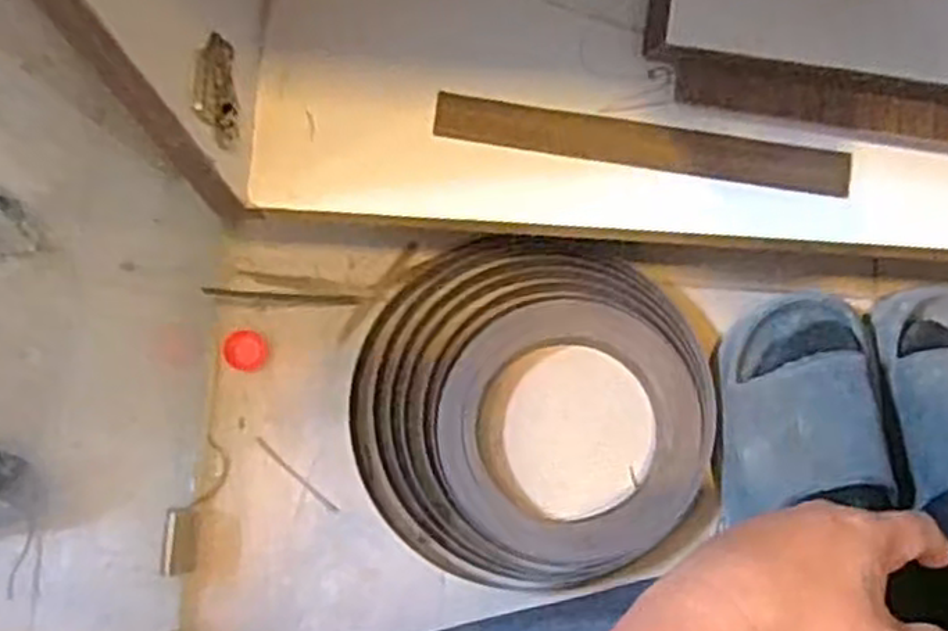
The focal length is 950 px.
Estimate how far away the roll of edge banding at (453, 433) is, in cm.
66.4
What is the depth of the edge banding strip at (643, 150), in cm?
57.5
